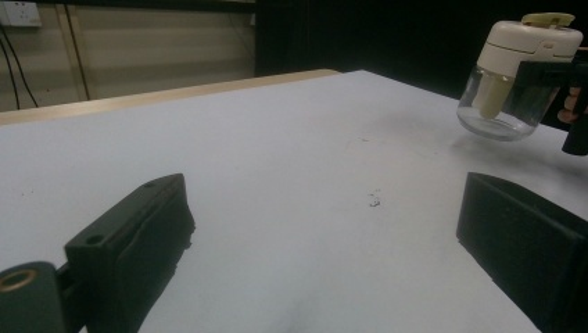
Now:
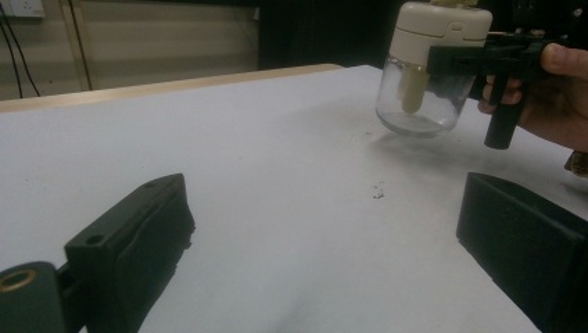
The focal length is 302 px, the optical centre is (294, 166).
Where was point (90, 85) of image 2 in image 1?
[88, 93]
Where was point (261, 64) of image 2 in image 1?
[257, 70]
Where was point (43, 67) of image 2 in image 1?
[40, 75]
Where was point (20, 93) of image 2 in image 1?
[17, 104]
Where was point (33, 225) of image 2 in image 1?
[33, 240]
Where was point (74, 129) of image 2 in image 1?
[72, 141]
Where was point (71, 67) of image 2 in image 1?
[68, 75]
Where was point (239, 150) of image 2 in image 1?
[237, 159]
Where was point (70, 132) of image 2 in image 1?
[68, 144]
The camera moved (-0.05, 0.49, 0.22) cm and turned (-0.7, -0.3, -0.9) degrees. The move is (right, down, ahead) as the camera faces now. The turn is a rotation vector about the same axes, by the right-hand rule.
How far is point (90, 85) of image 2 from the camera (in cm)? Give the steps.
Same point in image 1: (88, 93)
Lens distortion: small
Corrected for the turn = (88, 93) rotated by (0.7, 0.3, 0.9) degrees = (91, 86)
Disparity in x = 91 - 90 = 1 px, too small to triangulate
Depth by eye ~ 130.1 cm
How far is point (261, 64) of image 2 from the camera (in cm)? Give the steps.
Same point in image 1: (257, 70)
Lens distortion: small
Corrected for the turn = (257, 70) rotated by (0.7, 0.3, 0.9) degrees = (260, 65)
Disparity in x = 260 - 261 = -1 px, too small to triangulate
Depth by eye ~ 164.7 cm
